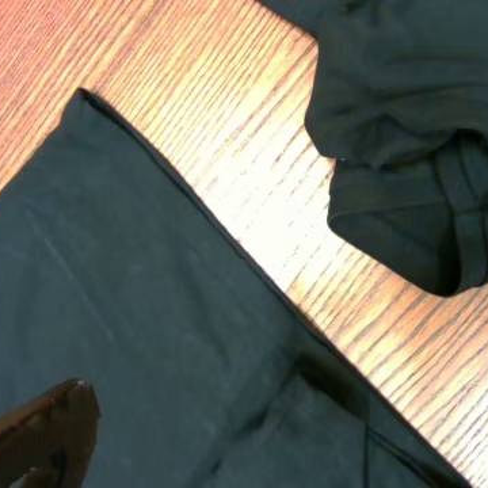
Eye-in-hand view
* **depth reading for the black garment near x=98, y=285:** 26.2 cm
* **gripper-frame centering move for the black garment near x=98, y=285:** left by 12.2 cm, down by 6.1 cm
